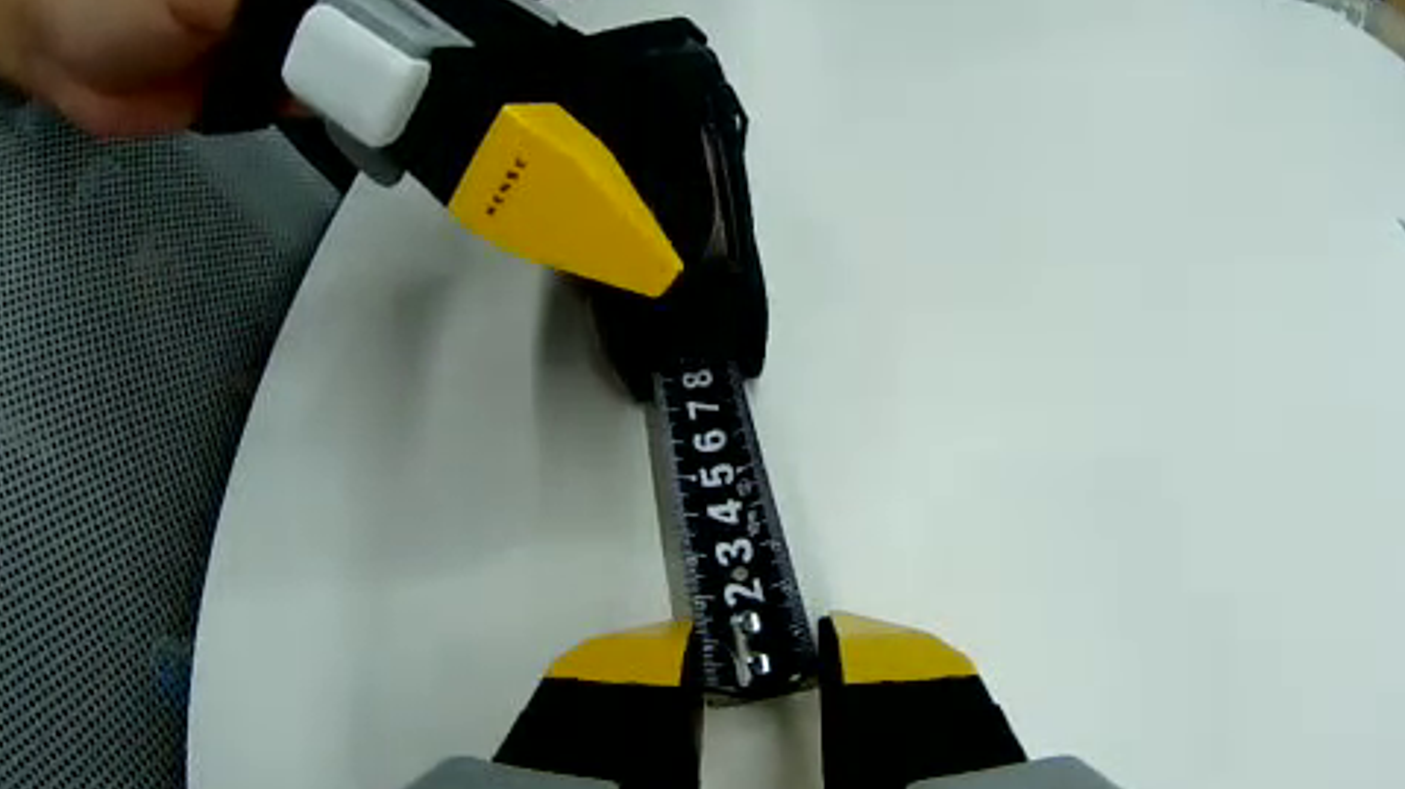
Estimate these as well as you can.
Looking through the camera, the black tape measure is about 12 cm away.
